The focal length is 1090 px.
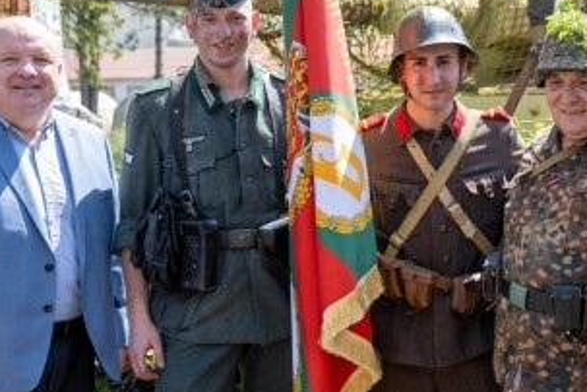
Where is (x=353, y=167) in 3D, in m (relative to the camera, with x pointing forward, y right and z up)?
(3.69, 0.20, 0.10)

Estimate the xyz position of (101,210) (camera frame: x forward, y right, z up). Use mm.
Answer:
(3740, -635, -47)

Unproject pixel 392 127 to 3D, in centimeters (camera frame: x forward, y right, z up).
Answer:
(388, 35, 25)

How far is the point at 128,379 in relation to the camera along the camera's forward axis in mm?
6220

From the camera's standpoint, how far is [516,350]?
11.1ft

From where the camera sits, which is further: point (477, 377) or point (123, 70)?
point (123, 70)

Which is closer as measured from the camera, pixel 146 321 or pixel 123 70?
pixel 146 321

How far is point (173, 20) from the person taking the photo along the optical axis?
31622 mm

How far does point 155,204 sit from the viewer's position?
12.3ft

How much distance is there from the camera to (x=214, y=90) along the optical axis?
12.9 ft

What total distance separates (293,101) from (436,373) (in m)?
1.07

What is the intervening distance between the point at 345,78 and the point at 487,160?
1.88 feet

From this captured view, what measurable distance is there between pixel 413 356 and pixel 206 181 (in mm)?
940

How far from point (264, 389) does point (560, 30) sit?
1.67 metres

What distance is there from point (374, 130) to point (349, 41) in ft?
7.58

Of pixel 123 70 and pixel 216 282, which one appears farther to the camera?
pixel 123 70

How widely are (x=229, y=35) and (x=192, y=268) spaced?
816 mm

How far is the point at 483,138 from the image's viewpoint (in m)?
3.78

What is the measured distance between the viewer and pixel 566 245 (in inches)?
130

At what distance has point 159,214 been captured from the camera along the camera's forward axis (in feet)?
12.2

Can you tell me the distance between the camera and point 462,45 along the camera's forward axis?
372 centimetres
